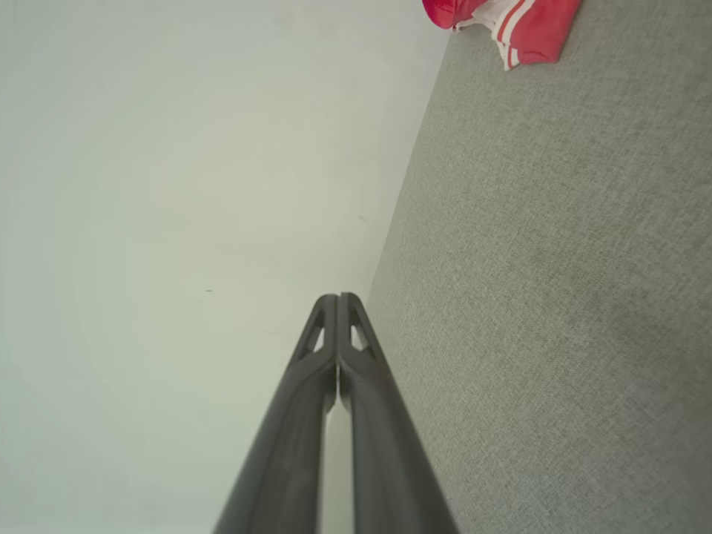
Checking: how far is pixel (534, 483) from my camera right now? 6.6 inches
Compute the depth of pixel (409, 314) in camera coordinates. 13.7 inches
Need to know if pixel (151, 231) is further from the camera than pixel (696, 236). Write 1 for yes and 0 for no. 1
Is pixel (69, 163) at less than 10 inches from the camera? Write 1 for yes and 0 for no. 0
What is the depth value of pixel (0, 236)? 21.3 inches
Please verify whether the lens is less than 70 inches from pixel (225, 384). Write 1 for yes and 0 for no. 1
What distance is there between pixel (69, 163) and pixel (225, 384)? 18.6 inches
